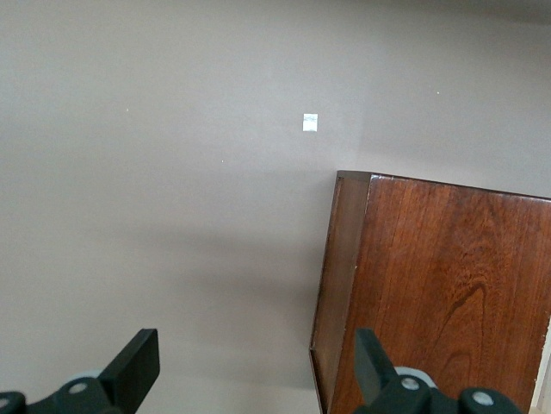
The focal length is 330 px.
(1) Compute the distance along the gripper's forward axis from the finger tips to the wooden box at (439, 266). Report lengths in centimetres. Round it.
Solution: about 23 centimetres
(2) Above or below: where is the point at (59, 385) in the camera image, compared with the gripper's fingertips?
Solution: below
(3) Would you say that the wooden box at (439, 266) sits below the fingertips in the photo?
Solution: no
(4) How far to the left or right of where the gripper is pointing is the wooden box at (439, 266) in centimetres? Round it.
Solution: right: 20 centimetres
